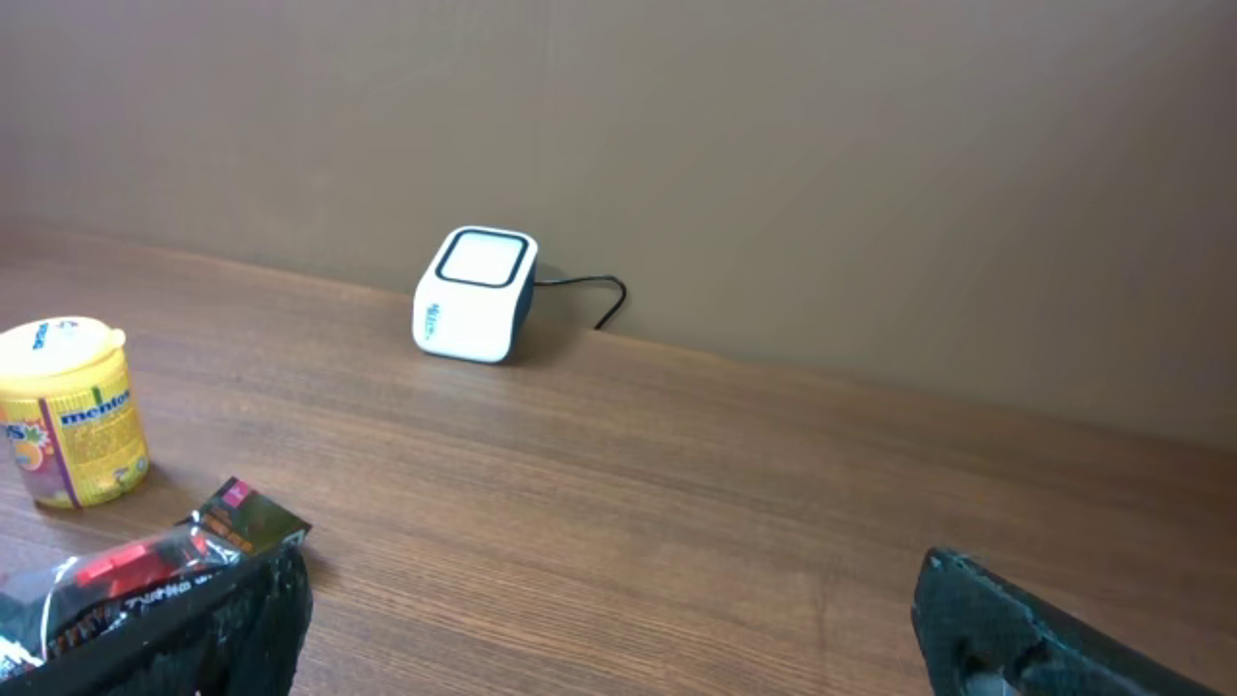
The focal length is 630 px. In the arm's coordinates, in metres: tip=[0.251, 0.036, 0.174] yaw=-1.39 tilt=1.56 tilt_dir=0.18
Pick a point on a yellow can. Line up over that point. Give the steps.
Yellow can: pixel (66, 395)
Where the gripper would land: below the image
Gap right in the image ≈ -0.266 m
Gap up in the image ≈ 0.202 m
Image right, in the arm's axes = (cos(yaw), sin(yaw)) = (cos(-1.39), sin(-1.39)) = (0.180, -0.984)
Image up, in the arm's axes = (-sin(yaw), cos(yaw)) = (0.984, 0.180)
Move = gap right × image right + gap up × image up = -0.266 × (0.180, -0.984) + 0.202 × (0.984, 0.180) = (0.151, 0.298) m
Target = tip + move = (0.251, 0.036) + (0.151, 0.298) = (0.402, 0.334) m
Distance to move = √(0.151² + 0.298²) = 0.334 m
Already lined up (within 0.02 m)? 0.334 ≥ 0.02, so no
